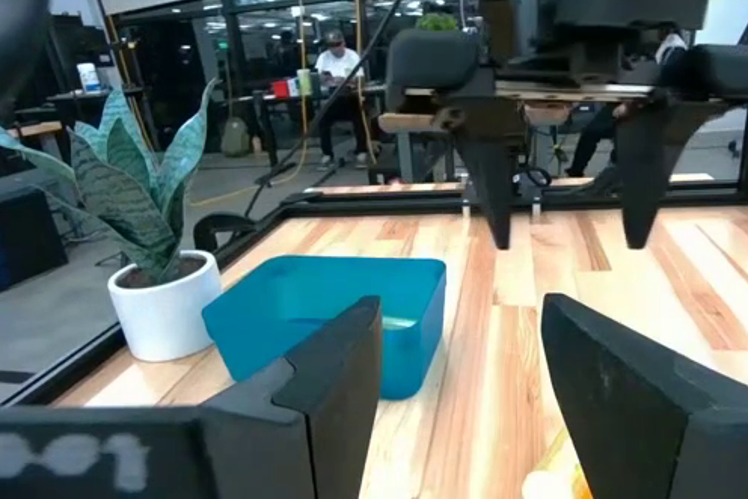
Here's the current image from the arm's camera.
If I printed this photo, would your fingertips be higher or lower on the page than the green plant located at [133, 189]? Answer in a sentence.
The fingertips are lower in the photo.
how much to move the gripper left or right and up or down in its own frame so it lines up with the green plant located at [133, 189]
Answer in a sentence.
To line the gripper up with the green plant located at [133, 189] in its own frame, it should move 24 cm to the left and 5 cm down.
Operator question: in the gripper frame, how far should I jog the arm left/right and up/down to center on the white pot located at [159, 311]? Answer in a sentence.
The alignment correction needed for the white pot located at [159, 311] in the gripper frame is 25 cm to the left and 16 cm down.
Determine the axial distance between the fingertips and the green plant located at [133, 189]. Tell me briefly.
Roughly 28 cm.
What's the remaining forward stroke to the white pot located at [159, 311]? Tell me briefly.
Approximately 29 cm.
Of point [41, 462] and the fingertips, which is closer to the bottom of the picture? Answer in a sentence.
Point [41, 462] is closer to the bottom edge than the fingertips.
